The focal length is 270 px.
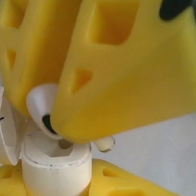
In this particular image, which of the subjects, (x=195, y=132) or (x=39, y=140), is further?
(x=195, y=132)

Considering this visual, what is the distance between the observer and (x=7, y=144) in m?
0.07

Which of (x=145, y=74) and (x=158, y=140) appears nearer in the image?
(x=145, y=74)

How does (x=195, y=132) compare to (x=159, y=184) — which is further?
(x=195, y=132)

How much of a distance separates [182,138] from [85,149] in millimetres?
334

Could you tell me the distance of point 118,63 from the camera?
0.06m

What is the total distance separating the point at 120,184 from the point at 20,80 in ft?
0.13

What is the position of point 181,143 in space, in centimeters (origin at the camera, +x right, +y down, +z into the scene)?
(10.8, 5.9, 37.9)

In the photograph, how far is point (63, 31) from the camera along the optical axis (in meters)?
0.08

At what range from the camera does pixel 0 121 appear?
2.69 inches

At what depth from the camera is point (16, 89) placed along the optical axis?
73 millimetres

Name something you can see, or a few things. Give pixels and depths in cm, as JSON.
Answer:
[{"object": "white charging case", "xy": [54, 183], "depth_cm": 6.9}, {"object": "white earbud", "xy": [38, 106], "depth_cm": 6.9}]

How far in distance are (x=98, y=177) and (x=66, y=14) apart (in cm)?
4.8

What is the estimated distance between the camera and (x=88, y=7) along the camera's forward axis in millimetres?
61

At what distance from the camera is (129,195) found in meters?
0.07

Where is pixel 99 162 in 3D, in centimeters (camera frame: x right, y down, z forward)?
(0.0, 2.0, 8.6)

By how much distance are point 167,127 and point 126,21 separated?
13.81 inches

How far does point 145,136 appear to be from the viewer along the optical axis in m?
0.37
